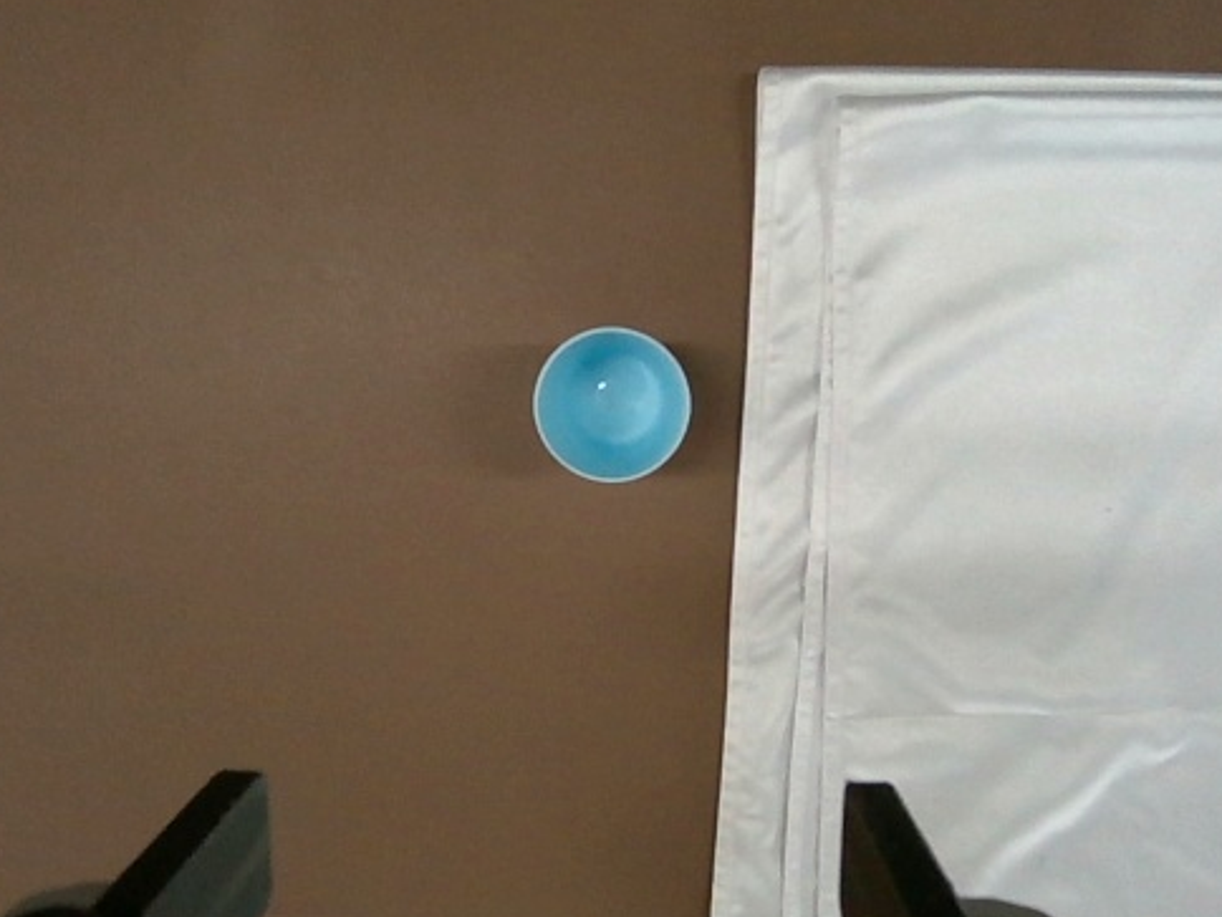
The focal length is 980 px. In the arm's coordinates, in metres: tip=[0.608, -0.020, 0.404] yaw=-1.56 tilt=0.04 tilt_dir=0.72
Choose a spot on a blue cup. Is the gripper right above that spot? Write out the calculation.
Blue cup: pixel (614, 392)
Spot straight below the gripper: (621, 522)
Error right in the picture ≈ -0.002 m
Error up in the picture ≈ 0.076 m
Picture right, in the arm's axes = (cos(yaw), sin(yaw)) = (cos(-1.56), sin(-1.56)) = (0.011, -1.000)
Picture up, in the arm's axes = (-sin(yaw), cos(yaw)) = (1.000, 0.011)
Move = error right × picture right + error up × picture up = -0.002 × (0.011, -1.000) + 0.076 × (1.000, 0.011) = (0.076, 0.003) m
New position = tip + move = (0.608, -0.020) + (0.076, 0.003) = (0.684, -0.017) m
Length of the move = √(0.076² + 0.003²) = 0.076 m
Lined up (within 0.02 m)? 0.076 ≥ 0.02, so no
